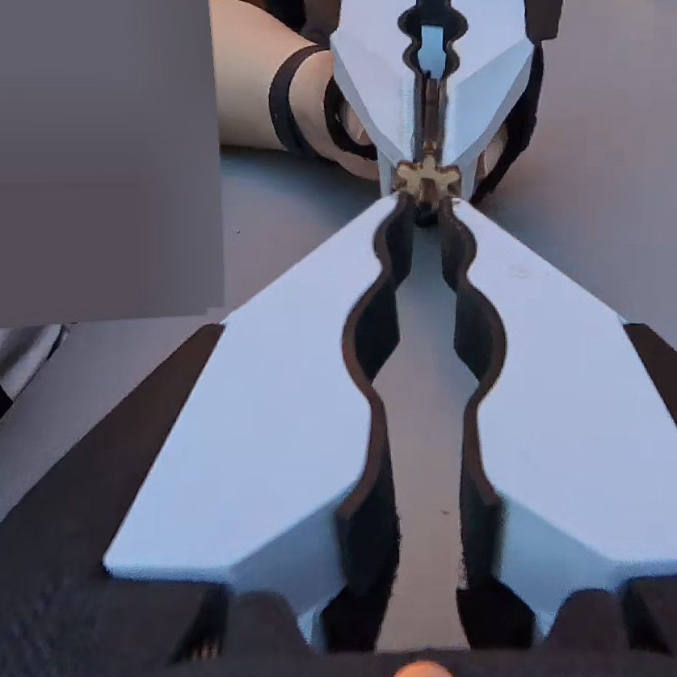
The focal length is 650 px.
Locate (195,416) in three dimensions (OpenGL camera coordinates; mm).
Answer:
(-17, -8, -86)

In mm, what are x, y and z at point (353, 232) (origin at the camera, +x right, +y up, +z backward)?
(3, 20, -115)

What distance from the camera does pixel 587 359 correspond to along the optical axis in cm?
8.5

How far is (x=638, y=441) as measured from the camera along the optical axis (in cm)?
7.4

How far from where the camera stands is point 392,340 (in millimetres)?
109

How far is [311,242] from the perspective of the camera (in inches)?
12.90

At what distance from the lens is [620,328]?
0.293 feet

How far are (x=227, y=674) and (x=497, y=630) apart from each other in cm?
13.2

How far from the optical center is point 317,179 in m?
0.373

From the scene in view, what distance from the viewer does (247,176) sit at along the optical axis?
1.325 ft

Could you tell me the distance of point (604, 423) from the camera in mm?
77

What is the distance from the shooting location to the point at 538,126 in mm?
334

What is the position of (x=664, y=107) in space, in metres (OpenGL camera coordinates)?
(0.172, 0.123, -0.306)

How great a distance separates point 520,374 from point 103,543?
2.00 inches
